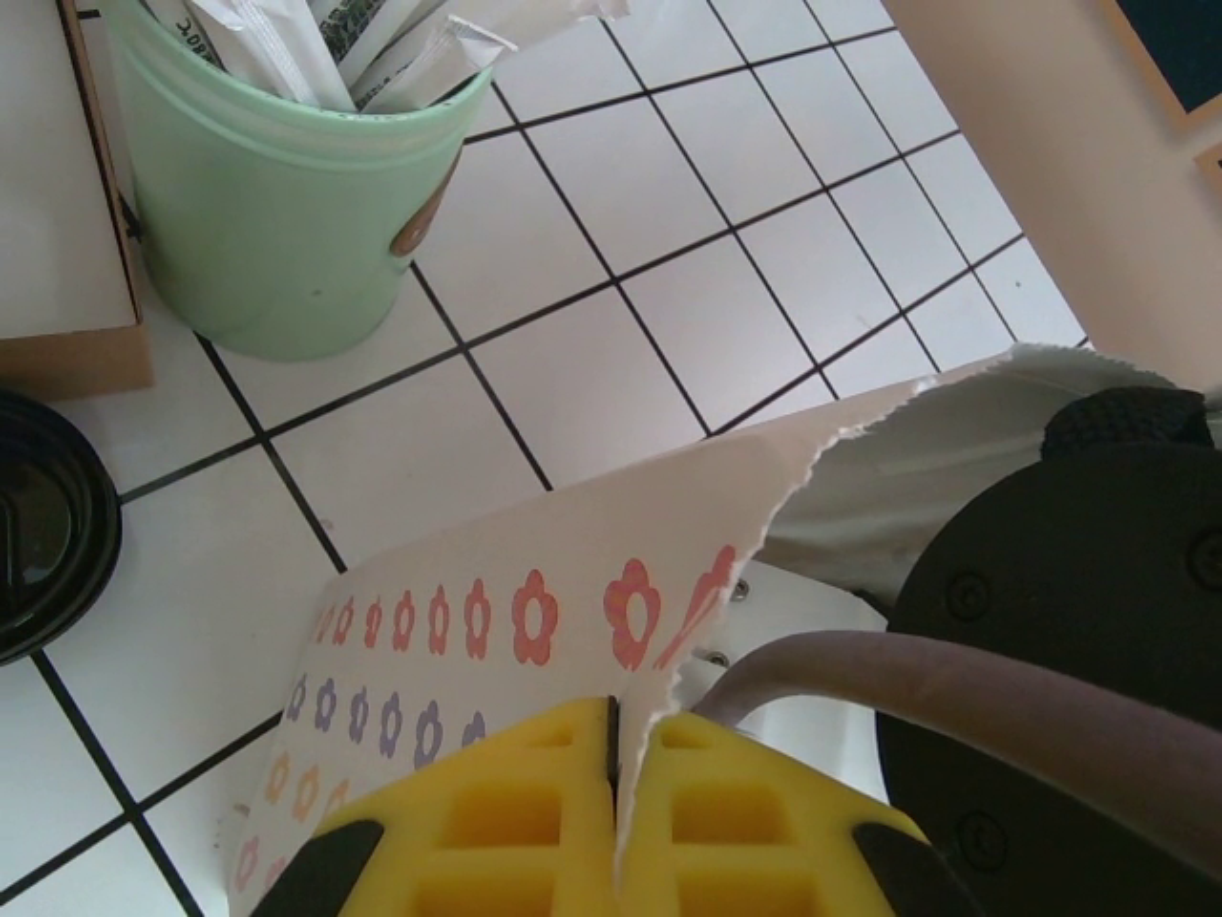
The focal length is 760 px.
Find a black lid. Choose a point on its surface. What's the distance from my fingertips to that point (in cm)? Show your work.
Where the fingertips would meet: pixel (618, 738), depth: about 9.4 cm
Black lid: pixel (62, 524), depth: about 25.2 cm
Forward = object depth - fingertip depth = 25.2 - 9.4 = 15.8 cm
Right of the fingertips: about -18.5 cm
Down from the fingertips: about -1.3 cm
Distance = sqrt(forward^2 + right^2 + down^2) = sqrt(15.8^2 + (-18.5)^2 + (-1.3)^2) = 24.4 cm
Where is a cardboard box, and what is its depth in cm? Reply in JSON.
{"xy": [48, 363], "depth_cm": 24.8}
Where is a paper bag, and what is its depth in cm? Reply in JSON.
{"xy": [579, 593], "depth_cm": 11.4}
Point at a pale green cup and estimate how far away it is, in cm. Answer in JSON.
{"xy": [273, 201], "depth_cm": 21.9}
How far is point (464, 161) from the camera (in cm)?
39.0
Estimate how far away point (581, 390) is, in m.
0.38
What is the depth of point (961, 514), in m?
0.10
